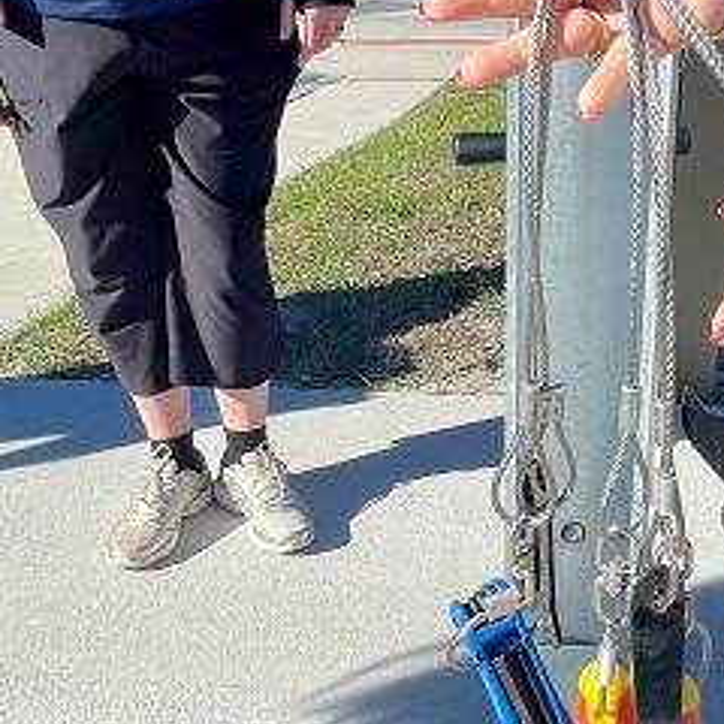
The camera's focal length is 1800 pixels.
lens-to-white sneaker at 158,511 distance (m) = 1.7
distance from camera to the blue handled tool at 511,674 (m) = 1.0
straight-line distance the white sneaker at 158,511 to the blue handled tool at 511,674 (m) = 0.7
